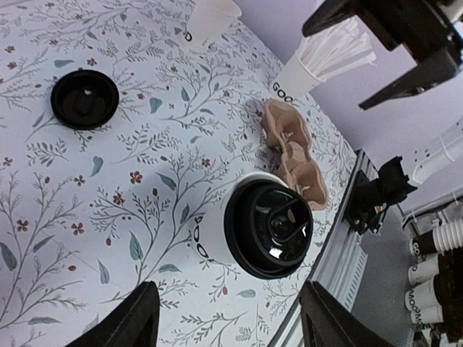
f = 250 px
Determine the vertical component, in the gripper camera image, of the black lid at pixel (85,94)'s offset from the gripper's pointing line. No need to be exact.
6 cm up
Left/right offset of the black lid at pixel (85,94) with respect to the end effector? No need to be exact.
19 cm left
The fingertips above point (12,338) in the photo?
yes
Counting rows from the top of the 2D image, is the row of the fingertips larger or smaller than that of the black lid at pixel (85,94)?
larger
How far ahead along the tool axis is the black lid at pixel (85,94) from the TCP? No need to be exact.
around 23 cm
